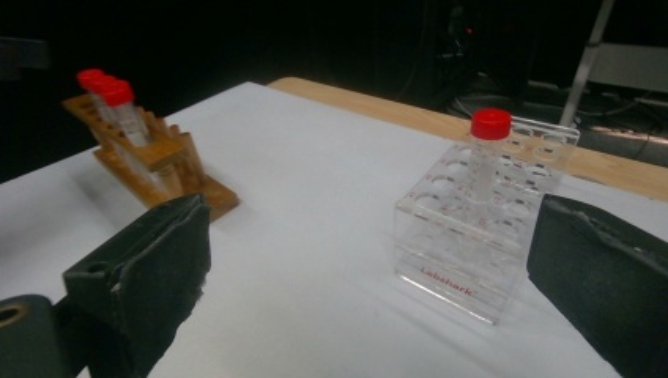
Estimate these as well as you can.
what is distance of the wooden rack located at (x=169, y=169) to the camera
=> About 29.6 cm.
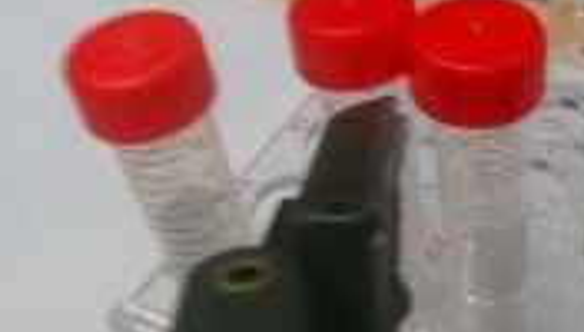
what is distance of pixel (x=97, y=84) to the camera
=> About 11.0 cm.
